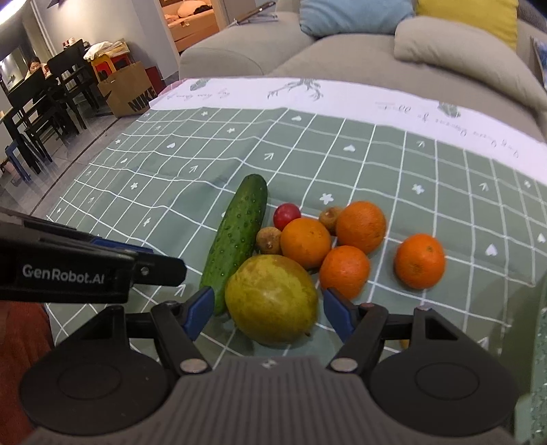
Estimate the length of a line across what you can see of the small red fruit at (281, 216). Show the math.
Physical span ≈ 2.8 cm
Edges: (273, 223), (297, 206)
Apparent span = sqrt((297 - 273)^2 + (223 - 206)^2) = 29 px
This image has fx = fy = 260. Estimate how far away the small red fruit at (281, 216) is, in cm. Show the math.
Distance = focal length * physical span / apparent span = 260 * 2.8 / 29 = 25.1 cm
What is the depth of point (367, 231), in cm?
19.5
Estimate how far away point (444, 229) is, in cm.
21.5
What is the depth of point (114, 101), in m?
1.486
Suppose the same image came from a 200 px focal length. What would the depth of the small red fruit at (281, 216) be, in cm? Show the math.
Distance = focal length * physical span / apparent span = 200 * 2.8 / 29 = 19.3 cm
